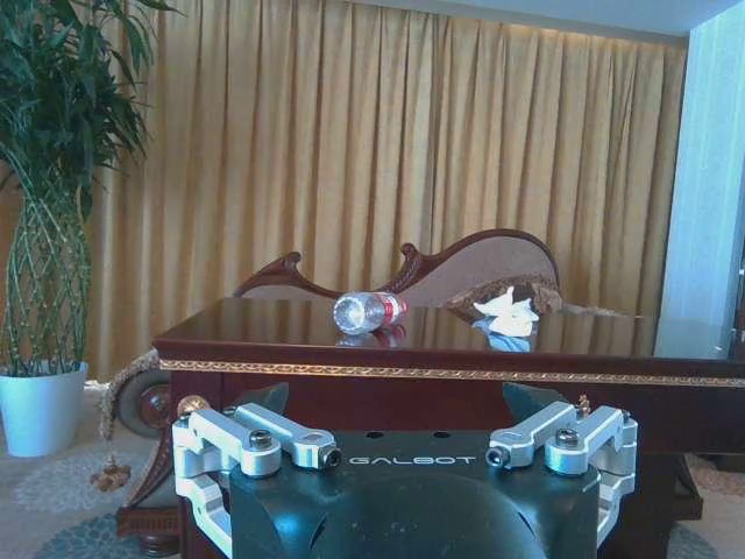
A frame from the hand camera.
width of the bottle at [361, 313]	59 mm
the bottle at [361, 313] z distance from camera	678 mm
